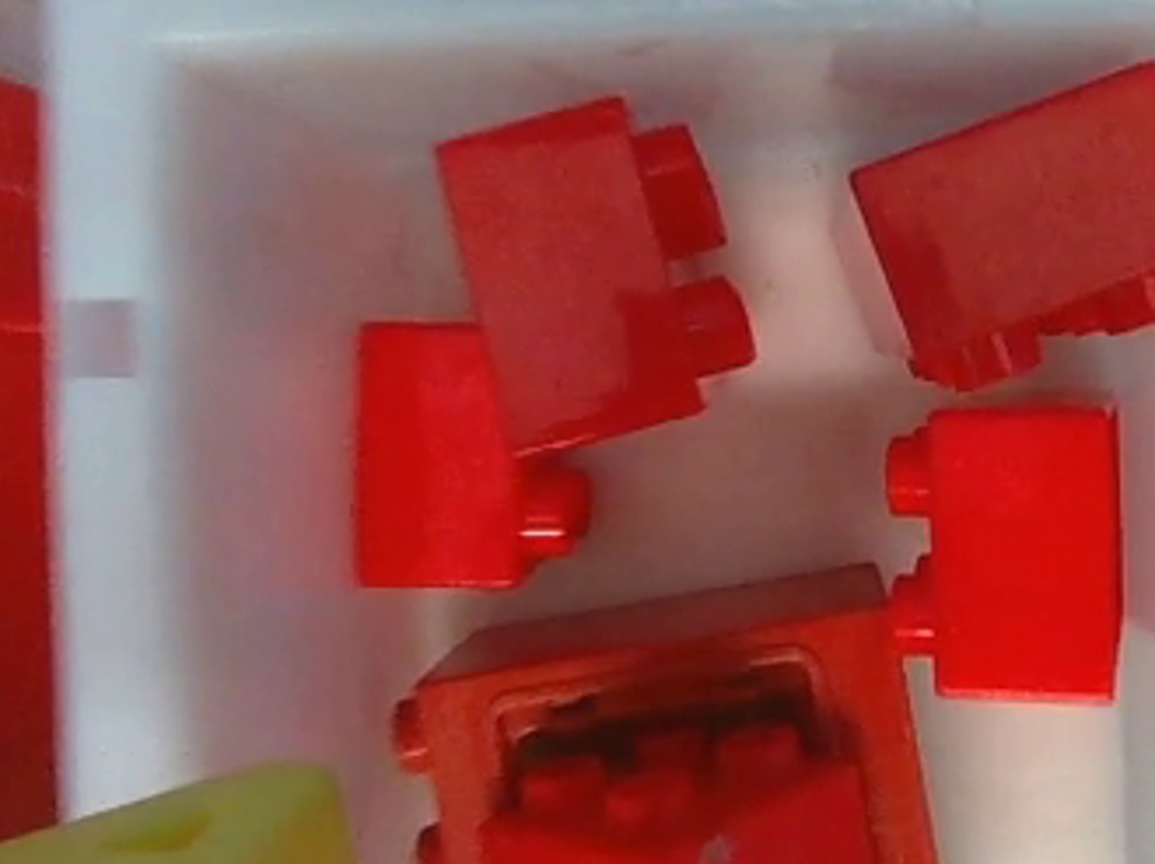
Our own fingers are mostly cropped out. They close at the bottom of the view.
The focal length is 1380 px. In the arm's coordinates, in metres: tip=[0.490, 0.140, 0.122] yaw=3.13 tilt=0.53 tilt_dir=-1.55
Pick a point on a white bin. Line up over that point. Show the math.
White bin: at (253, 96)
Where the gripper would land: (783, 663)
Offset right in the picture ≈ -0.049 m
Offset up in the picture ≈ 0.058 m
Picture right, in the arm's axes = (cos(yaw), sin(yaw)) = (cos(3.13), sin(3.13)) = (-1.000, 0.012)
Picture up, in the arm's axes = (-sin(yaw), cos(yaw)) = (-0.012, -1.000)
Move = offset right * picture right + offset up * picture up = -0.049 * (-1.000, 0.012) + 0.058 * (-0.012, -1.000) = (0.048, -0.059) m
Goal = tip + move = (0.490, 0.140) + (0.048, -0.059) = (0.538, 0.081) m
Distance to move = sqrt(0.048^2 + (-0.059)^2) = 0.076 m
Already lined up (within 0.02 m)? 0.076 >= 0.02, so no
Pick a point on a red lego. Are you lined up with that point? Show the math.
Red lego: at (1055, 218)
Where the gripper would land: (783, 663)
Offset right in the picture ≈ 0.026 m
Offset up in the picture ≈ 0.046 m
Picture right, in the arm's axes = (cos(yaw), sin(yaw)) = (cos(3.13), sin(3.13)) = (-1.000, 0.012)
Picture up, in the arm's axes = (-sin(yaw), cos(yaw)) = (-0.012, -1.000)
Move = offset right * picture right + offset up * picture up = 0.026 * (-1.000, 0.012) + 0.046 * (-0.012, -1.000) = (-0.027, -0.046) m
Goal = tip + move = (0.490, 0.140) + (-0.027, -0.046) = (0.463, 0.094) m
Distance to move = sqrt((-0.027)^2 + (-0.046)^2) = 0.053 m
Lined up (within 0.02 m)? 0.053 >= 0.02, so no
